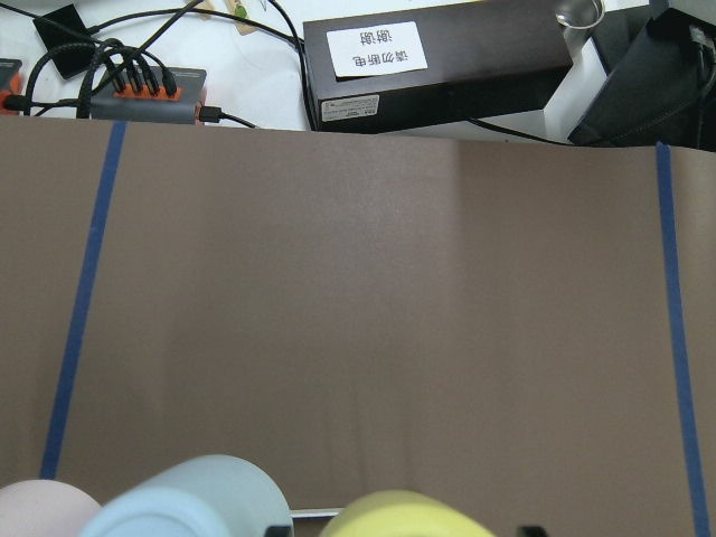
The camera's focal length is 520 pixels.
> Estimate depth: the surface at (565, 445). Measure in inches. Just the number.
12.9
> Estimate depth: the surface at (461, 486). Measure in inches. Just the number.
12.5
> Estimate depth: the surface at (630, 297). Measure in inches. Just the number.
14.1
> Estimate depth: the surface at (498, 478). Measure in inches. Just the number.
12.6
> Estimate depth: the surface at (512, 335). Measure in inches. Just the number.
13.6
> Estimate depth: the surface at (674, 65). Measure in inches. Just the number.
19.2
> What is the depth value of the surface at (37, 363), in inches? Just the number.
12.9
